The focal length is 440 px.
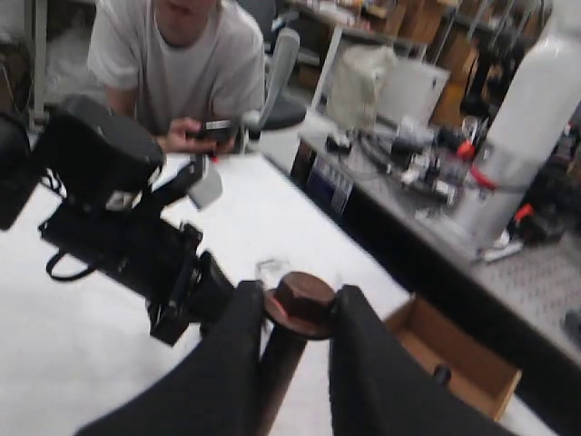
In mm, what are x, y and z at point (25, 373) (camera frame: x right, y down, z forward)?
(-244, 155, 395)

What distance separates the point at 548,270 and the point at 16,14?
2.181 metres

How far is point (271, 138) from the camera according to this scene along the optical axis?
1.985 m

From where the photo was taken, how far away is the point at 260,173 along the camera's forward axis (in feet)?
2.824

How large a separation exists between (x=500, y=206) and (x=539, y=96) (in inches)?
6.81

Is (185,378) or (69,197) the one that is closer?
(185,378)

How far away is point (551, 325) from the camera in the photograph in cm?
58.3

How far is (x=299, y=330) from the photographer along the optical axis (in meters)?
0.101

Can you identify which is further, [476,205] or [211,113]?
[211,113]

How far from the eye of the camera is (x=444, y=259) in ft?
2.210

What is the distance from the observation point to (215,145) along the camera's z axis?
0.842 m

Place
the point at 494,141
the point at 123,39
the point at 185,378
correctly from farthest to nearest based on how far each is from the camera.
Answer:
the point at 123,39 > the point at 494,141 > the point at 185,378

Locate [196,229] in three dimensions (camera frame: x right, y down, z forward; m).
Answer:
(-0.091, 0.026, 0.390)

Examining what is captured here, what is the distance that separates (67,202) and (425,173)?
635mm

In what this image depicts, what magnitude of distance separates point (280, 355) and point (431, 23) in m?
3.359

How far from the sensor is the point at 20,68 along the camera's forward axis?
1.867m

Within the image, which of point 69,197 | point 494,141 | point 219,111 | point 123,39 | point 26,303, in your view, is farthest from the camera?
point 219,111

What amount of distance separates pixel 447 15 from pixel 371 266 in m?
3.331

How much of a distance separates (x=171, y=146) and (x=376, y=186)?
0.397 m

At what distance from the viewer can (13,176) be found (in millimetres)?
294

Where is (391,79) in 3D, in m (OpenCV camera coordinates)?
(0.650, -0.844, 3.109)

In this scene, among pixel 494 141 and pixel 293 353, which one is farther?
pixel 494 141

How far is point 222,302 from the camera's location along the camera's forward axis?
1.210 ft
